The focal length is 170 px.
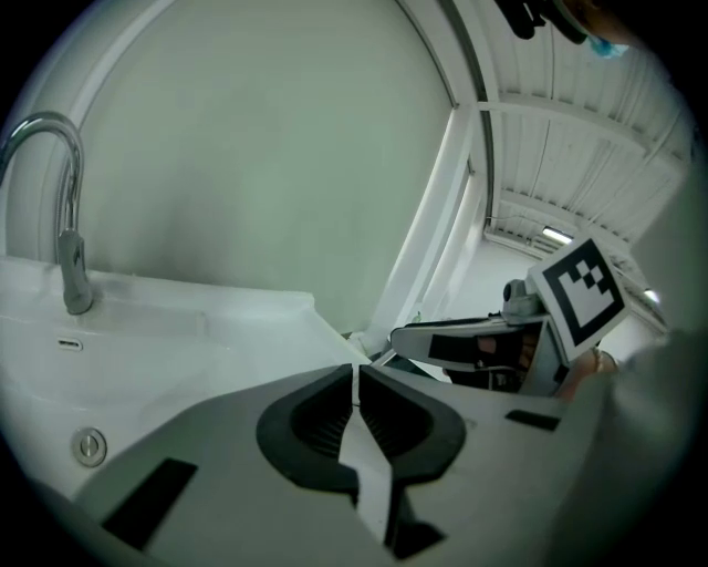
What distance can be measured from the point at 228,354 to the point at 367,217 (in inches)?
31.15

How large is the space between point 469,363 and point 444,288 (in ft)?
6.960

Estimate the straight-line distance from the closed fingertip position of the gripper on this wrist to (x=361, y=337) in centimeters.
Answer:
122.9

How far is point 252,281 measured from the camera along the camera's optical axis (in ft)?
1.765

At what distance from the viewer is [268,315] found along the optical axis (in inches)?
14.87

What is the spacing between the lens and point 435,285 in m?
1.989

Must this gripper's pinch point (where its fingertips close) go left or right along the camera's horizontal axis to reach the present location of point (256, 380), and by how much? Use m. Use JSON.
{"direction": "left", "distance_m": 0.165}

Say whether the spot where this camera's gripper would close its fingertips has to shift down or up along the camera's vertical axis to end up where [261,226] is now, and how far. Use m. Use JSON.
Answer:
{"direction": "up", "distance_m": 0.237}

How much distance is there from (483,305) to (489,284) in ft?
1.693

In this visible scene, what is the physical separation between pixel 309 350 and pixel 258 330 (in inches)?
4.65

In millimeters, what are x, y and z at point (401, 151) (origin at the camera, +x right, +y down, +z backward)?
(264, -730, -767)

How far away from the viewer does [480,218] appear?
2.381 meters

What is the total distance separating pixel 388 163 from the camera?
2.456 feet

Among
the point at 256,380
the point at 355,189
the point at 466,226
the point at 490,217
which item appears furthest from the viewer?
the point at 490,217

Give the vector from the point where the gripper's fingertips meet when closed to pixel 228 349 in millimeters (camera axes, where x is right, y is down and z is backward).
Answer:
(-230, 65, -135)

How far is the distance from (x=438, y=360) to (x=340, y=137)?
0.754 meters

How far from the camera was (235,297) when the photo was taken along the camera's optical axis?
32.3 cm

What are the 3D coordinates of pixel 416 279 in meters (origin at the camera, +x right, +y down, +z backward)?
(0.447, -0.022, -1.141)

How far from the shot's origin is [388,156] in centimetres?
72.9

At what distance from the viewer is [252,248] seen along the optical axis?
1.632ft

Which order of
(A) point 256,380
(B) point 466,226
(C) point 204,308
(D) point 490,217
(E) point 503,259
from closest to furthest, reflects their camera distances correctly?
(A) point 256,380, (C) point 204,308, (B) point 466,226, (D) point 490,217, (E) point 503,259

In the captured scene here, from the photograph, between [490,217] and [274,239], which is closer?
[274,239]

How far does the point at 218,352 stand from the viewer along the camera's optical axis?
0.227m

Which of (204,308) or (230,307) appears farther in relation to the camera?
(230,307)

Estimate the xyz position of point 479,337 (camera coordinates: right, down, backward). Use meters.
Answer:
(0.092, 0.040, -0.102)

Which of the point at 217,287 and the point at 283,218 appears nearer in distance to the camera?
the point at 217,287

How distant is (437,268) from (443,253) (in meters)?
0.210
